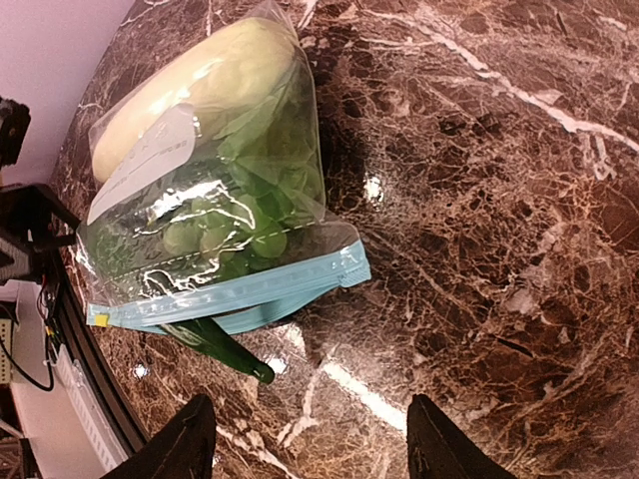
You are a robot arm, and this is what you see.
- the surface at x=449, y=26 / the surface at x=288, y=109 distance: 105 mm
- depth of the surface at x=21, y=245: 180 mm
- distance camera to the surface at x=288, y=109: 151 mm
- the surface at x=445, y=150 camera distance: 149 mm
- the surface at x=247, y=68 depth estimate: 152 mm
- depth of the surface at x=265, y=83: 151 mm
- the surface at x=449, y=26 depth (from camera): 154 mm
